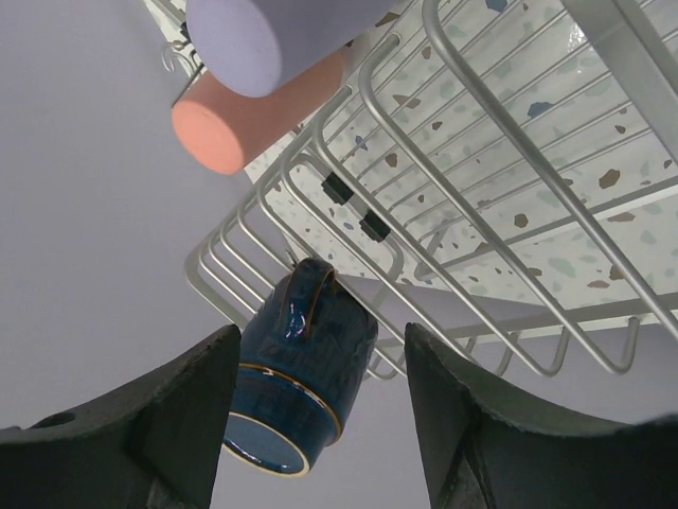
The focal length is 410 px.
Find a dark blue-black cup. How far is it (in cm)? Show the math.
Position in the image: (307, 347)
Endpoints: (261, 468), (334, 271)
Size in pixels = √((334 − 261)² + (468 − 271)²) = 210 px
Actual size ≈ 9.6 cm
Depth = focal length × actual size ÷ size in pixels = 410 × 9.6 ÷ 210 = 18.7 cm
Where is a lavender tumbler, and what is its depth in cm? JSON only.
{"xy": [255, 45], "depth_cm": 20.5}
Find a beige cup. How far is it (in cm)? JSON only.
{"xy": [225, 127], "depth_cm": 26.8}
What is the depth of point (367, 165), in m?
0.471
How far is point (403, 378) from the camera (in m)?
0.539
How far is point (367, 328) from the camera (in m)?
0.208
